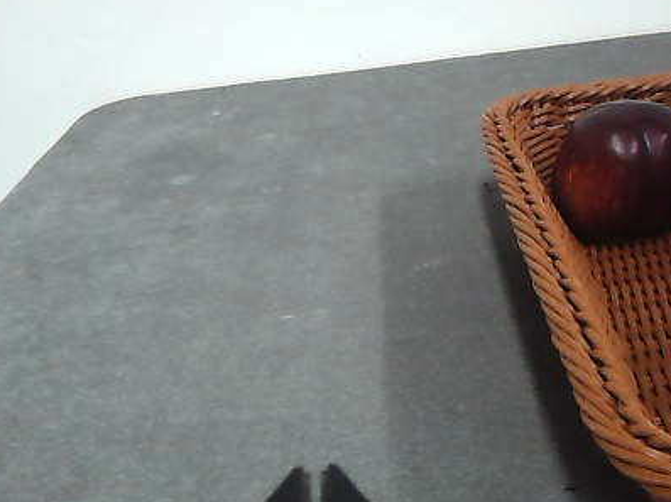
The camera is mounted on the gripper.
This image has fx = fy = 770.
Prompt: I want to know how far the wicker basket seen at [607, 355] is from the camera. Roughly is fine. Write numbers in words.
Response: Twenty-three centimetres

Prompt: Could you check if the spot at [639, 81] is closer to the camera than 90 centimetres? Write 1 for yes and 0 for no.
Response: 1

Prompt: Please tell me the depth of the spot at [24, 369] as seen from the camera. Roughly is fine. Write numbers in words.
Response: Thirty-six centimetres

